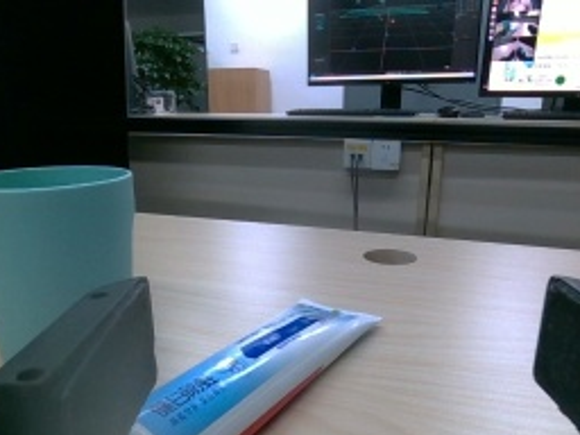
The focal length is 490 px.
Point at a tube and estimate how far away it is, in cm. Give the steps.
Location: (211, 406)
Opposite edges: (193, 368), (252, 434)
Apparent size = sqrt((252 - 193)^2 + (434 - 368)^2) = 89 px
Actual size ≈ 3.5 cm
Distance = focal length * actual size / apparent size = 490 * 3.5 / 89 = 19.3 cm
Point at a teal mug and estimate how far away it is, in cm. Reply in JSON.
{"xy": [41, 218], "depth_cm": 21.8}
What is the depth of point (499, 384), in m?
0.25
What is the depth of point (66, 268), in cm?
23.2
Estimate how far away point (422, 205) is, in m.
1.49
